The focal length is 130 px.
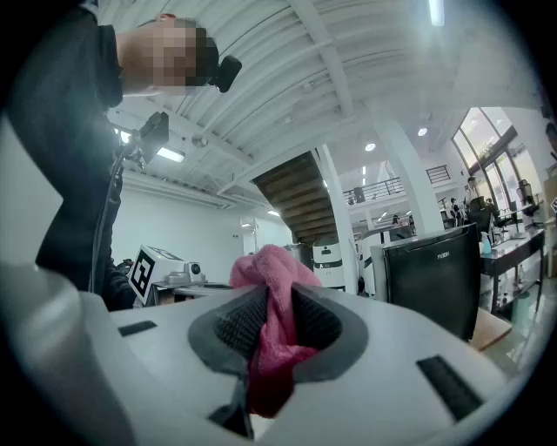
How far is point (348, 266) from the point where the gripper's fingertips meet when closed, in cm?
161.6

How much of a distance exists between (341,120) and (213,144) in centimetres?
172.3

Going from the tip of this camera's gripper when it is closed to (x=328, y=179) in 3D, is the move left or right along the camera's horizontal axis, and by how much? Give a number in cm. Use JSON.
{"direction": "right", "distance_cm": 67.5}

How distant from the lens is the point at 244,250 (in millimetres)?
3777

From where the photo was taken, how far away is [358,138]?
450.7cm

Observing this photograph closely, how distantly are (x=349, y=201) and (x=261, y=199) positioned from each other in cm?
554.1

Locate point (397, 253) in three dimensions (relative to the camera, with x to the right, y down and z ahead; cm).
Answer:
(41.8, 11.2, 36.2)

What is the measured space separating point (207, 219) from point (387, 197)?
7593mm

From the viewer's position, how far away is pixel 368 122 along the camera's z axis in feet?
4.192

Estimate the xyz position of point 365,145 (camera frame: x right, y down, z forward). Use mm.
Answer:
(3947, -3420, 4871)

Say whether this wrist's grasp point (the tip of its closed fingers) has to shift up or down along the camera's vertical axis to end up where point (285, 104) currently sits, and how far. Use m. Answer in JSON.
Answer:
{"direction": "up", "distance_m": 1.476}

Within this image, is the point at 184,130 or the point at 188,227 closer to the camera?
the point at 184,130

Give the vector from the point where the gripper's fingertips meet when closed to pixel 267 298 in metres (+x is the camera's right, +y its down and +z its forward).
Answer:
(-0.001, 0.008, -0.011)

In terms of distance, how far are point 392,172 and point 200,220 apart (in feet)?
28.774

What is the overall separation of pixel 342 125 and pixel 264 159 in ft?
4.075

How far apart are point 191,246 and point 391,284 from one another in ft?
10.426

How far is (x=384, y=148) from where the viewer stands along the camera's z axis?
15.902 ft

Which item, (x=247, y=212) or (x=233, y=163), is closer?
(x=233, y=163)

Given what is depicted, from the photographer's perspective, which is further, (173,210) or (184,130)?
(173,210)

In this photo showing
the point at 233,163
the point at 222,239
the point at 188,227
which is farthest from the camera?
the point at 222,239

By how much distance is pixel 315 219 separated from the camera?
318.6 cm

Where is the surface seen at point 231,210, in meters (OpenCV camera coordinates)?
(-1.328, -0.310, 3.660)

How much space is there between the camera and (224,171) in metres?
2.378

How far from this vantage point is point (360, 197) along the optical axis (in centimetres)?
645.3

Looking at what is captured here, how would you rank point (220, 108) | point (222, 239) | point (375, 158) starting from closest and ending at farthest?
1. point (220, 108)
2. point (222, 239)
3. point (375, 158)

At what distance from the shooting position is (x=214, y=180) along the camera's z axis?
8.279 ft

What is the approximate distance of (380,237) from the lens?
4.674 feet
